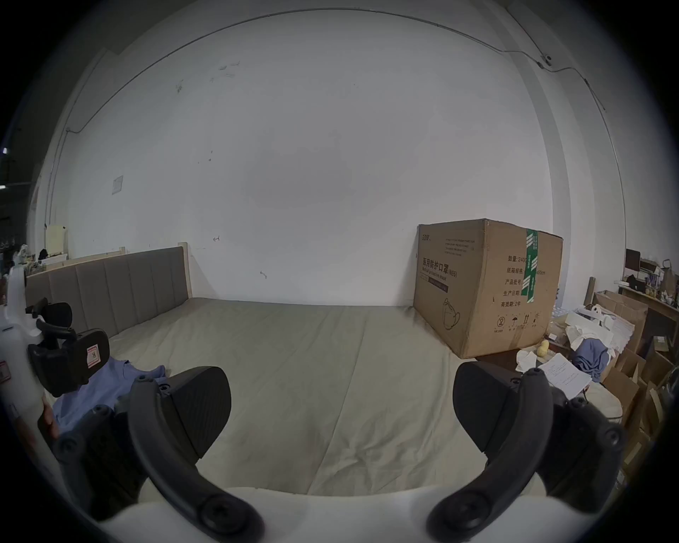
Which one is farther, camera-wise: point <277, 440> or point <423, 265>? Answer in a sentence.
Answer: The farther one is point <423, 265>.
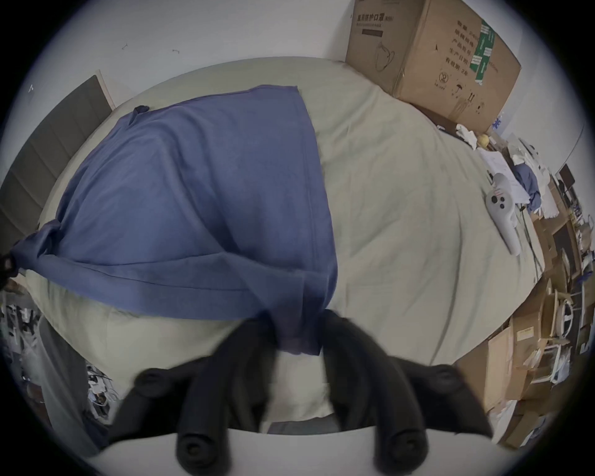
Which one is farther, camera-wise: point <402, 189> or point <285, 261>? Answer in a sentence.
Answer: The farther one is point <402, 189>.
